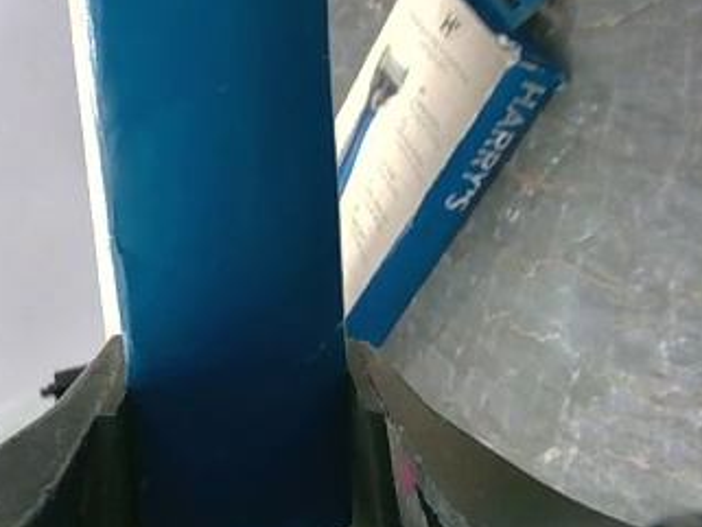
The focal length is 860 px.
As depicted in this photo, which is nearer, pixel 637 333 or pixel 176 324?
pixel 176 324

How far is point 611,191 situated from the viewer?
372mm

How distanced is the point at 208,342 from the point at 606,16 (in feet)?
1.060

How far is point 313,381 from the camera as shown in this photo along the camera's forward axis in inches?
4.84

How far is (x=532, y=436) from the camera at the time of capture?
0.388 m

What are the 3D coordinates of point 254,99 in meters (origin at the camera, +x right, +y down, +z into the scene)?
(-0.013, -0.022, 0.113)

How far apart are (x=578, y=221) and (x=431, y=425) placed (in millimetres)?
296

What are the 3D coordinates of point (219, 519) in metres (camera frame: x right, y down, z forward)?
(-0.019, 0.037, 0.123)

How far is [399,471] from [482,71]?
335mm

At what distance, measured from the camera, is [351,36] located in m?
0.585

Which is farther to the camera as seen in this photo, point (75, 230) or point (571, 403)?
point (75, 230)

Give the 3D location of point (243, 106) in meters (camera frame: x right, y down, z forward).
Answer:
(-0.014, -0.021, 0.113)

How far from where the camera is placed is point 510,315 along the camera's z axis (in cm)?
41.2

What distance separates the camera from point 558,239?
393mm

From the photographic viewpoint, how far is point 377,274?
457 mm

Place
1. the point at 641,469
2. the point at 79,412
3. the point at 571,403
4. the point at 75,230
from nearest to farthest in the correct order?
the point at 79,412
the point at 641,469
the point at 571,403
the point at 75,230

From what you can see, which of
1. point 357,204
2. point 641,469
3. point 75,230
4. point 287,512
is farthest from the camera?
point 75,230

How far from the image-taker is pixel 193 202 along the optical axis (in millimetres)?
114

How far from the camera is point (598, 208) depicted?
1.234ft

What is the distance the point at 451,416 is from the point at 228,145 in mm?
341

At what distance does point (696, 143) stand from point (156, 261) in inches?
10.97

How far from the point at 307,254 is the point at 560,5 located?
33.6 centimetres

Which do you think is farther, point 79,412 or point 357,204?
point 357,204
